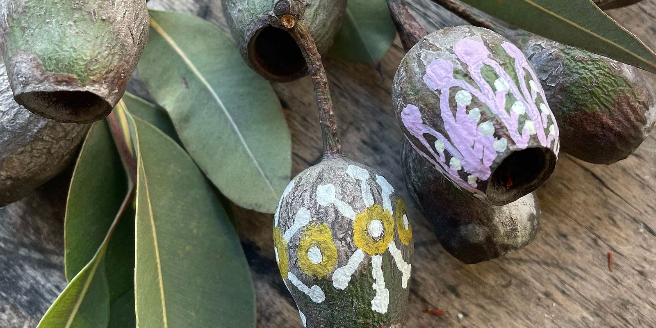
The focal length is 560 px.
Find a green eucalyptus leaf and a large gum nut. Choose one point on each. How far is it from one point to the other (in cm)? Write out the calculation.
Green eucalyptus leaf: pixel (219, 109), depth ≈ 15.5 cm
Large gum nut: pixel (477, 113), depth ≈ 10.7 cm
Difference in the image plane ≈ 5.9 cm
Depth difference = 15.5 - 10.7 = 4.8 cm
Distance = √(difference in the image plane² + depth difference²) = √(5.9² + 4.8²) = 7.6 cm
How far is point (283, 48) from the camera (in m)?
0.146
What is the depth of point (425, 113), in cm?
11.2
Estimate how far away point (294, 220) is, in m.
0.120
